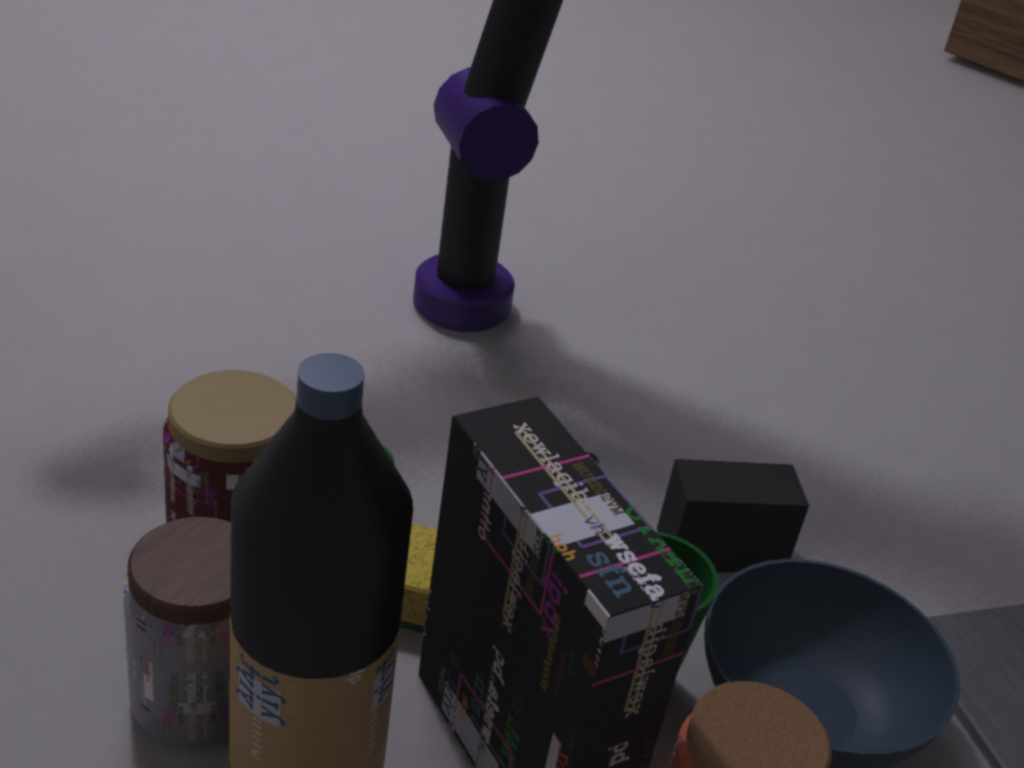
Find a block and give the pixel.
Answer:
(735, 510)

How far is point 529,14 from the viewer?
3.398 ft

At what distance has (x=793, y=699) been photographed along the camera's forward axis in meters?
0.69

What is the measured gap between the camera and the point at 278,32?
170.2 cm

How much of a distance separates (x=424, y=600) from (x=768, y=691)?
259 millimetres

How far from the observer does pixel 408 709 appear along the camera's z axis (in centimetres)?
82.8

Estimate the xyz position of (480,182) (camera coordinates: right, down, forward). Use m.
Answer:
(-0.027, -0.174, 1.115)

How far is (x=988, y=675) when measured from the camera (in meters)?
0.90

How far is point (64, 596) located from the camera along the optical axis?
34.11 inches

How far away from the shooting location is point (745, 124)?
165.9cm

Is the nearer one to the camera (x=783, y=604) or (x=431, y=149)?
(x=783, y=604)

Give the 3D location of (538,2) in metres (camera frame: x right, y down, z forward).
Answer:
(0.021, -0.304, 1.032)

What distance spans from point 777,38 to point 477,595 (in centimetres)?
141.6

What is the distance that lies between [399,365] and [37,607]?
1.267ft

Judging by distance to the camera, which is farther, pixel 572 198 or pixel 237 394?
pixel 572 198

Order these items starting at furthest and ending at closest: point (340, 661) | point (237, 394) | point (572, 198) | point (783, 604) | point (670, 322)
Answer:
point (572, 198) → point (670, 322) → point (783, 604) → point (237, 394) → point (340, 661)

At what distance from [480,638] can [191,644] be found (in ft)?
0.54

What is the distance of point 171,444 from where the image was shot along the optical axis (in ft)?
2.67

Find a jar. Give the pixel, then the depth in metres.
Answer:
(180, 630), 0.723 metres
